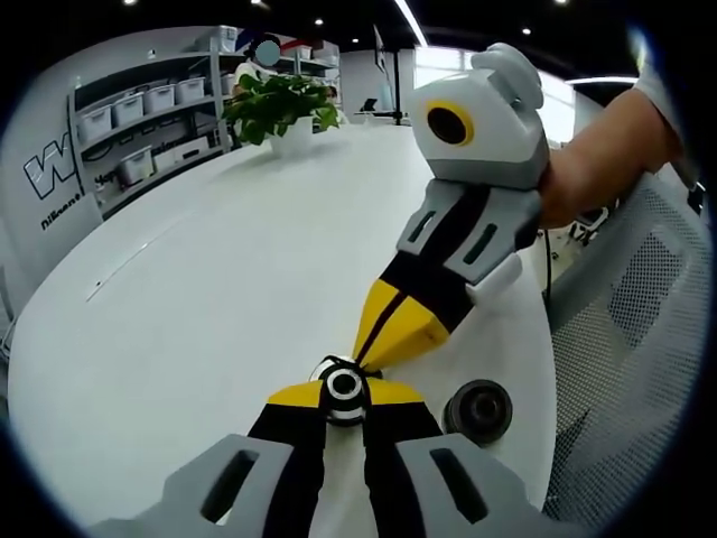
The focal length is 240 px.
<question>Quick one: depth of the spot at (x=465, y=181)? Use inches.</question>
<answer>The camera sees the spot at (x=465, y=181) at a depth of 5.1 in.</answer>
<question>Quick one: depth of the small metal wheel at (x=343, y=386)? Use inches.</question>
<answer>From where the picture was taken, the small metal wheel at (x=343, y=386) is about 4.9 in away.</answer>
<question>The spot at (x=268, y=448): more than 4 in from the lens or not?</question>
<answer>no</answer>
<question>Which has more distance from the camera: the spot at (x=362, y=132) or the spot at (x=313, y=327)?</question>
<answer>Between the spot at (x=313, y=327) and the spot at (x=362, y=132), the greater distance from the camera belongs to the spot at (x=362, y=132).</answer>
